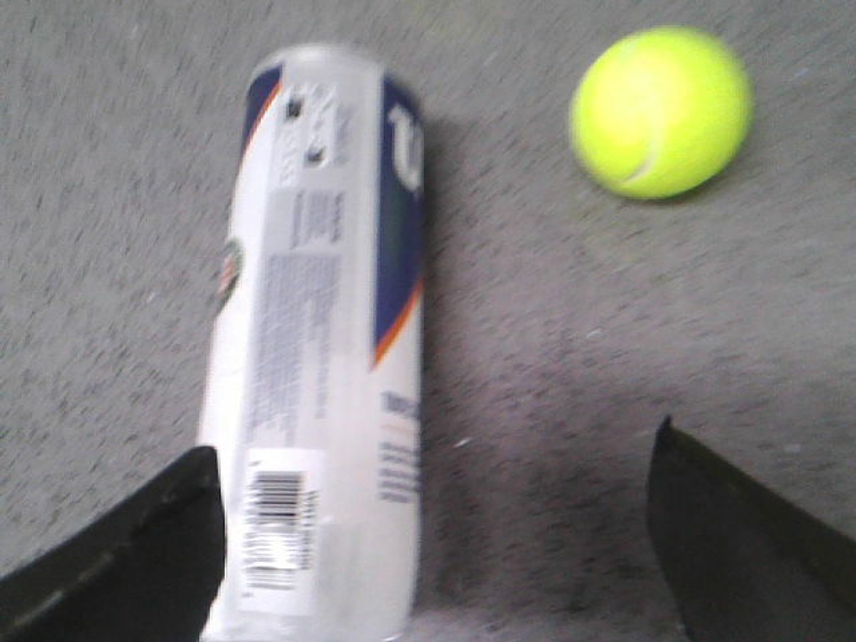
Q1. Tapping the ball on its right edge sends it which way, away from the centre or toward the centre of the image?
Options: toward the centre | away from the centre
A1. toward the centre

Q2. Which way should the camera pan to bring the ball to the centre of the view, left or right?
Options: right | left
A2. right

